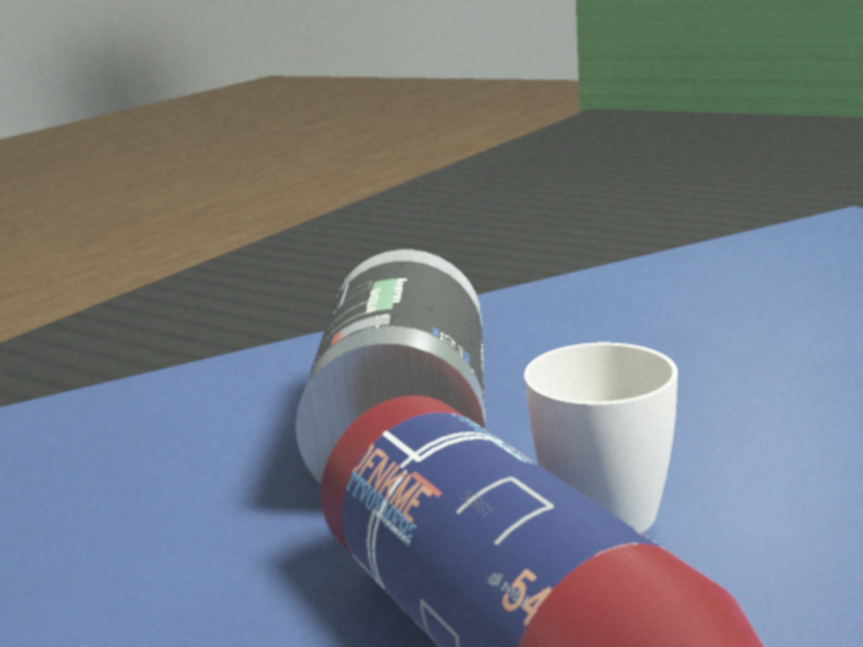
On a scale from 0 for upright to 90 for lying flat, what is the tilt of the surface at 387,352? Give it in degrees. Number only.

0

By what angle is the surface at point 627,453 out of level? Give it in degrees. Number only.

84

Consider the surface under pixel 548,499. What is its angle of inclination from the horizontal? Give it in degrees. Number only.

7

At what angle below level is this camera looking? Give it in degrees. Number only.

21

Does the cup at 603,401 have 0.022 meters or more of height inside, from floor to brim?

Yes.

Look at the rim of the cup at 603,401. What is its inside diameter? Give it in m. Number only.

0.044

